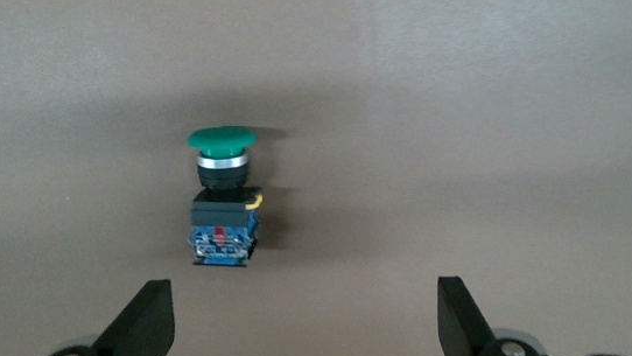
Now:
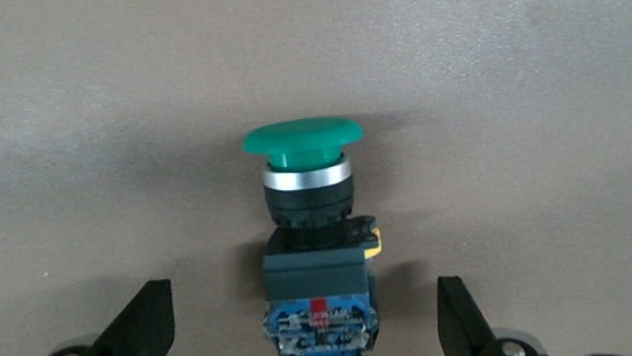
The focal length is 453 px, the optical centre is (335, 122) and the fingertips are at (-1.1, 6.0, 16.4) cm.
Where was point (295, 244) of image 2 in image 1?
[211, 197]
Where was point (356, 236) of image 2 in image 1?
[246, 197]
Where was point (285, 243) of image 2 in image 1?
[205, 196]
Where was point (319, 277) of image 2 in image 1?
[221, 216]
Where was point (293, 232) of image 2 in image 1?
[209, 191]
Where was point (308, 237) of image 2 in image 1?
[218, 194]
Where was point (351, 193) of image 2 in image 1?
[245, 172]
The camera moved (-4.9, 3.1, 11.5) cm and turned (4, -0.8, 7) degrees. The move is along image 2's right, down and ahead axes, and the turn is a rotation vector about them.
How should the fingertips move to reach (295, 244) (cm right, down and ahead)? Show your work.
Match in image 1: (211, 197)
Lens distortion: small
Corrected for the turn = (211, 197) rotated by (-4, 0.8, -7) degrees = (228, 244)
Parallax in x = 228 - 295 = -67 px
Pixels from centre = 228 - 335 = -107 px
Depth = (focal length * move right - pixels from centre * move ahead) / parallax = (453 * (-4.9) - (-107) * 11.5) / (-67) = (-2219.7 - (-1230.5)) / (-67) = -989.2 / (-67) = 14.8 cm
Right of the camera = (x - centre x) * depth / focal length = (295 - 335) * 14.8 / 453 = -1.3 cm
Down from the camera = (y - centre y) * depth / focal length = (244 - 122) * 14.8 / 453 = 4.0 cm
From the fingertips = (right, down, depth) - fingertips = (-1.3, 4.0, 14.8) - (-1.1, 6.0, 16.4) = (-0.2, -2.0, -1.6) cm
Between the fingers? no
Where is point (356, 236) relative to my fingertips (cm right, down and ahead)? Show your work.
Match in image 1: (246, 197)
Lens distortion: small
Corrected for the turn = (246, 197) rotated by (-4, 0.8, -7) degrees = (263, 240)
Parallax in x = 263 - 356 = -93 px
Pixels from centre = 263 - 335 = -72 px
Depth = (focal length * move right - pixels from centre * move ahead) / parallax = (453 * (-4.9) - (-72) * 11.5) / (-93) = (-2219.7 - (-828)) / (-93) = -1391.7 / (-93) = 15.0 cm
Right of the camera = (x - centre x) * depth / focal length = (356 - 335) * 15.0 / 453 = 0.7 cm
Down from the camera = (y - centre y) * depth / focal length = (236 - 122) * 15.0 / 453 = 3.8 cm
From the fingertips = (right, down, depth) - fingertips = (0.7, 3.8, 15.0) - (-1.1, 6.0, 16.4) = (1.8, -2.2, -1.4) cm
Between the fingers? no
